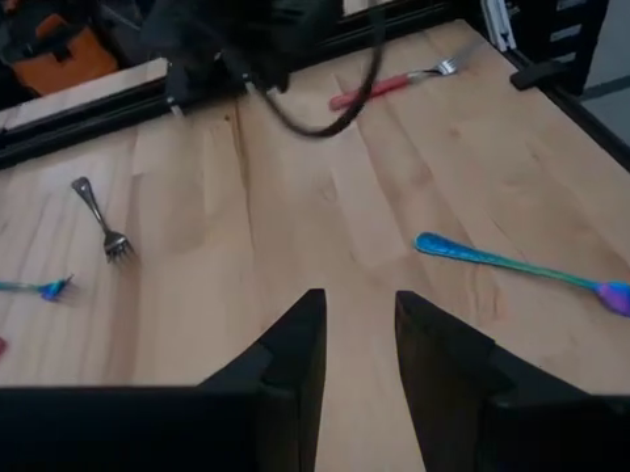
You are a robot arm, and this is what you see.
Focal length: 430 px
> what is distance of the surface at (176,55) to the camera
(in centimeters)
32.2 cm
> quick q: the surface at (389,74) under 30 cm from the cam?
no
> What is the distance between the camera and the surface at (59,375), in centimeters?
36.6 cm
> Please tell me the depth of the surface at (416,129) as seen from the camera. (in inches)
17.9 in
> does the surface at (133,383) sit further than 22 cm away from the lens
yes
